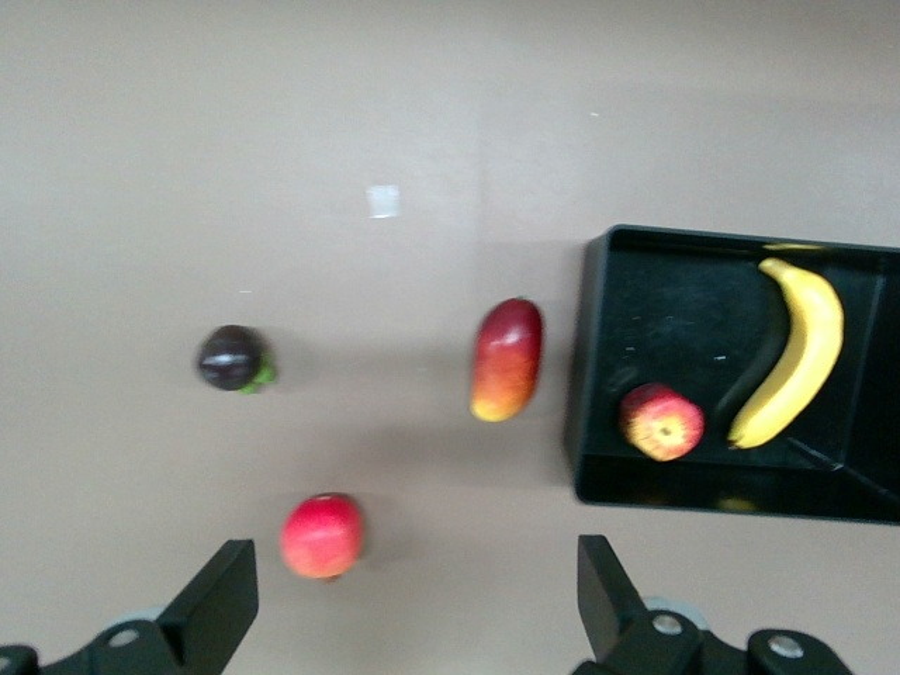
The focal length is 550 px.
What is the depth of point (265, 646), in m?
0.603
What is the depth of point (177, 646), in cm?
11.1
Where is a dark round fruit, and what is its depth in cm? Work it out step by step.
Location: (229, 362)
Opposite edges: (220, 388), (241, 326)
Apparent size = sqrt((241 - 220)^2 + (388 - 326)^2) = 65 px
True size ≈ 6.1 cm
Depth = focal length * true size / apparent size = 550 * 6.1 / 65 = 51.6 cm
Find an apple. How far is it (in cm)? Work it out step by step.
Location: (661, 422)
Opposite edges: (624, 398), (695, 445)
Apparent size = sqrt((695 - 624)^2 + (445 - 398)^2) = 85 px
True size ≈ 7.6 cm
Depth = focal length * true size / apparent size = 550 * 7.6 / 85 = 49.2 cm
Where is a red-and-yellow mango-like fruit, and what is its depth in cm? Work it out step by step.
Location: (511, 333)
Opposite edges: (499, 421), (514, 298)
Apparent size = sqrt((514 - 499)^2 + (421 - 298)^2) = 124 px
True size ≈ 11.7 cm
Depth = focal length * true size / apparent size = 550 * 11.7 / 124 = 51.9 cm
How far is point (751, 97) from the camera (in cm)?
51.0
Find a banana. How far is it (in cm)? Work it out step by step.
Location: (802, 371)
Opposite edges: (778, 432), (806, 270)
Apparent size = sqrt((806 - 778)^2 + (432 - 270)^2) = 164 px
True size ≈ 15.7 cm
Depth = focal length * true size / apparent size = 550 * 15.7 / 164 = 52.7 cm
